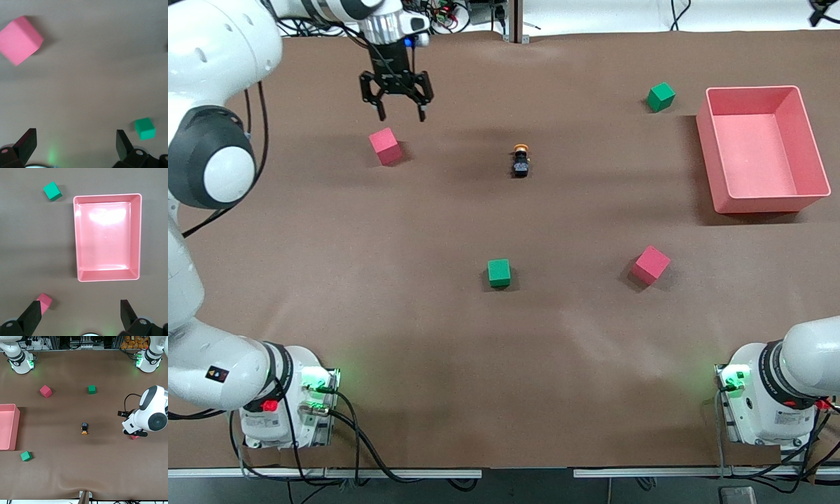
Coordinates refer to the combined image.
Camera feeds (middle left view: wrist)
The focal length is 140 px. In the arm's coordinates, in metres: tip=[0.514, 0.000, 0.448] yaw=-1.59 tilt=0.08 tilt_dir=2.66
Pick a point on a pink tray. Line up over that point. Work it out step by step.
Pink tray: pixel (136, 238)
Going straight down, the gripper lands at: (89, 247)
Offset right in the picture ≈ 0.186 m
Offset up in the picture ≈ 0.044 m
Picture right, in the arm's axes = (cos(yaw), sin(yaw)) = (cos(-1.59), sin(-1.59)) = (-0.019, -1.000)
Picture up, in the arm's axes = (-sin(yaw), cos(yaw)) = (1.000, -0.019)
Move = offset right × picture right + offset up × picture up = 0.186 × (-0.019, -1.000) + 0.044 × (1.000, -0.019) = (0.040, -0.187) m
New position = tip + move = (0.514, 0.000) + (0.040, -0.187) = (0.554, -0.187) m
Distance to move = √(0.040² + (-0.187)²) = 0.191 m
Lined up before the move (within 0.02 m)? 0.191 ≥ 0.02, so no
